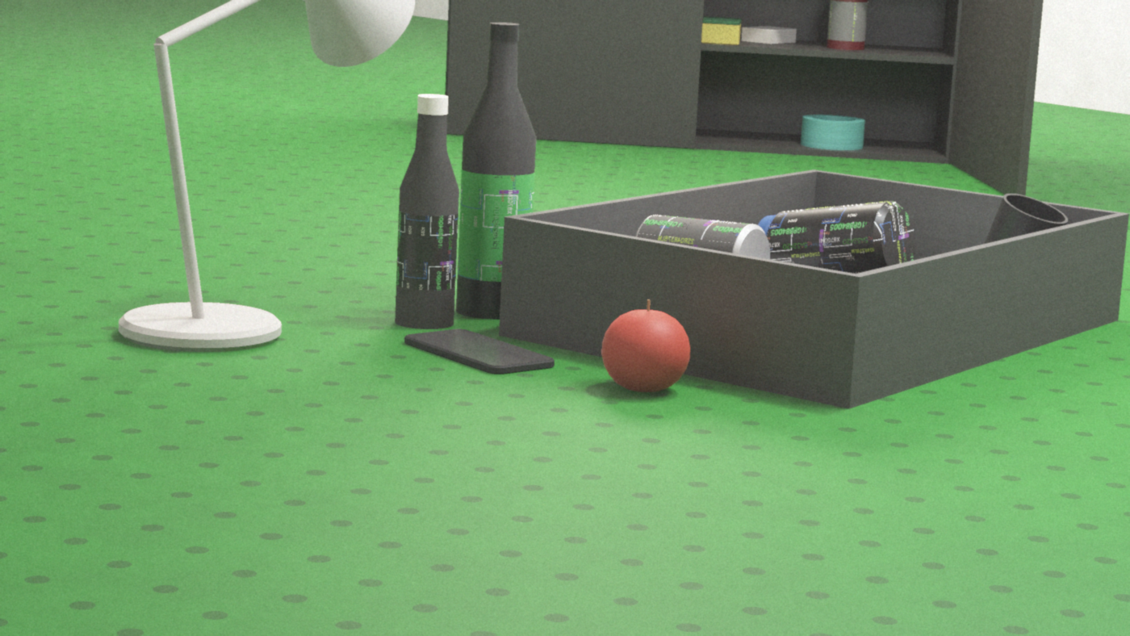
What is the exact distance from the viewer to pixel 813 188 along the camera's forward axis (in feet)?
8.647

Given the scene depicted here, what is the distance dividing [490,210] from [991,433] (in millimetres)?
603

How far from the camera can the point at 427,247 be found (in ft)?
7.198

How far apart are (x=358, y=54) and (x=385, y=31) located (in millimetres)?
36

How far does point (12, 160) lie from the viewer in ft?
10.608

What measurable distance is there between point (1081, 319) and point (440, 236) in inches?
27.63

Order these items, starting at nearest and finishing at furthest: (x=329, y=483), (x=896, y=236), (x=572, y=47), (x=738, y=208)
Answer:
(x=329, y=483) < (x=896, y=236) < (x=738, y=208) < (x=572, y=47)

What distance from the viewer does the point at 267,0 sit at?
23.081ft

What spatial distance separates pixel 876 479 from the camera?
5.710ft

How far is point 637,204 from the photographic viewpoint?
2.341 meters

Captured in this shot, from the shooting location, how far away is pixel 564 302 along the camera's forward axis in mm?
2144

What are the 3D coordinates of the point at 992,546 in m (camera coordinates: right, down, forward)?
(0.306, 0.163, 1.578)

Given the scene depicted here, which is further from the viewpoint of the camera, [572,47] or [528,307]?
[572,47]

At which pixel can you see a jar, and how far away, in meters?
[842,236], 2.144 meters

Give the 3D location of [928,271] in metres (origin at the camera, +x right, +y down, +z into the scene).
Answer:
(0.338, -0.043, 2.050)

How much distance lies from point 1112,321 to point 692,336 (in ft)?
2.001

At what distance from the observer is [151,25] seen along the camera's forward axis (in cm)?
581.0

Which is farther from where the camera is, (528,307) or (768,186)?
(768,186)
